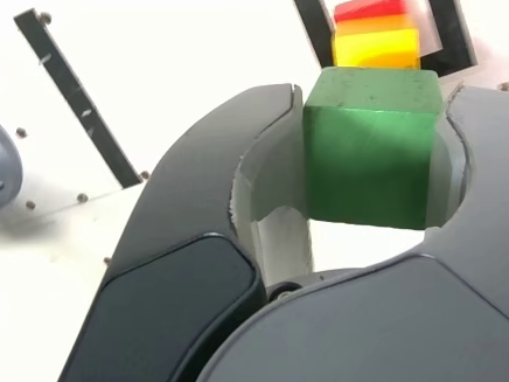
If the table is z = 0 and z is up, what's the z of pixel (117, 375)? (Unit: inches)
10.5 inches
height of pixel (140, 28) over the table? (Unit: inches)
0.0 inches
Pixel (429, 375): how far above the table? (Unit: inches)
10.5 inches
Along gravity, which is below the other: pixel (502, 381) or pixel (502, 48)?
pixel (502, 48)
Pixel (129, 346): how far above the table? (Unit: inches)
10.3 inches
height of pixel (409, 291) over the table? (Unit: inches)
10.1 inches
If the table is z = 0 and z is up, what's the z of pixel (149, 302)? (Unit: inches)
10.1 inches
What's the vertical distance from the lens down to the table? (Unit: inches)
11.9 inches
